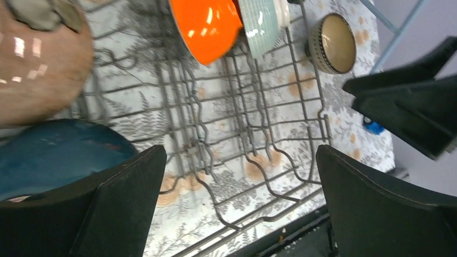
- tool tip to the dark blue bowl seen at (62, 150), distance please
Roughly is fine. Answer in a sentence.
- The straight-line distance between the gripper tips and the dark blue bowl is 0.13 metres.
